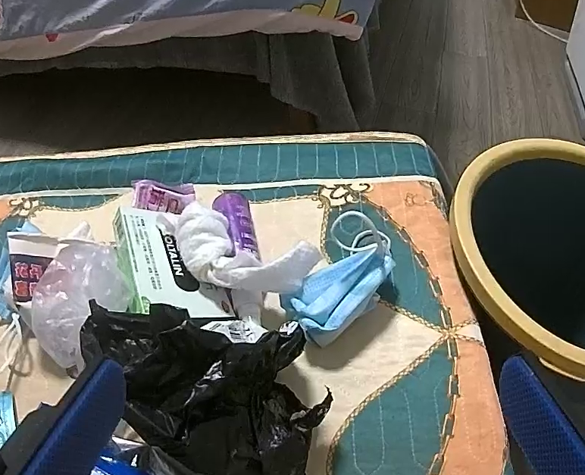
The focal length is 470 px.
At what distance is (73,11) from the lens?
681 millimetres

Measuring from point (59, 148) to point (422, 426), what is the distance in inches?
34.34

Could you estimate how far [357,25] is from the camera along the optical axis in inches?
20.99

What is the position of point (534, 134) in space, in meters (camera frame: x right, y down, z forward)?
(0.503, -0.215, 0.863)

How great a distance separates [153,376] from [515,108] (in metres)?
0.97

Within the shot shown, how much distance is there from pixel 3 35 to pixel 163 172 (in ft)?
2.15

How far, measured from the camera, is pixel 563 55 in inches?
43.82

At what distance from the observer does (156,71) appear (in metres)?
1.04

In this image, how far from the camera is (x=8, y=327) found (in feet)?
1.12

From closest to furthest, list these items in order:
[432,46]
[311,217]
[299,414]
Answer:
1. [299,414]
2. [311,217]
3. [432,46]

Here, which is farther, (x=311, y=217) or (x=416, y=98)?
(x=416, y=98)

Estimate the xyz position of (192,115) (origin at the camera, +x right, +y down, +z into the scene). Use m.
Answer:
(-0.204, -0.247, 0.912)

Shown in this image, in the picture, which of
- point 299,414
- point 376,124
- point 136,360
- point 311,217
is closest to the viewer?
point 136,360

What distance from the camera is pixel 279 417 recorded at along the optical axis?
0.772ft

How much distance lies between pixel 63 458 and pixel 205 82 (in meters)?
1.00

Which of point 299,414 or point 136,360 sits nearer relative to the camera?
point 136,360

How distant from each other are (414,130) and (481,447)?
698 mm

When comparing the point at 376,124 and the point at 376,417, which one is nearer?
the point at 376,417

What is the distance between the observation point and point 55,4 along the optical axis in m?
0.69

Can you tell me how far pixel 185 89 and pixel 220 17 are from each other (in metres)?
0.41

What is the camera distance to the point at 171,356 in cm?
20.5

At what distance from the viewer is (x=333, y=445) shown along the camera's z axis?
28.1 cm

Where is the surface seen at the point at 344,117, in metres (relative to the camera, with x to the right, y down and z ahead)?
(0.085, -0.198, 0.749)
